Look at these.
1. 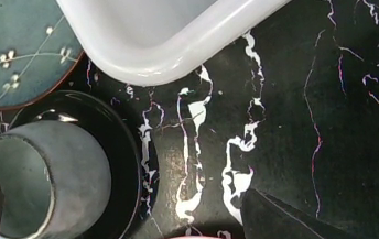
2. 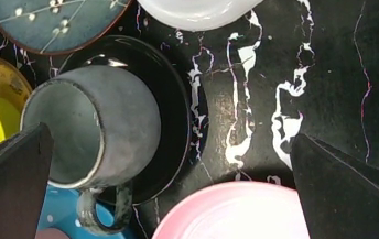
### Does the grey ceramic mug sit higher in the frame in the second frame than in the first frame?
Yes.

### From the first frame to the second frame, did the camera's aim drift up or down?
Down.

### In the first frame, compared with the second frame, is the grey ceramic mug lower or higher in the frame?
Lower.

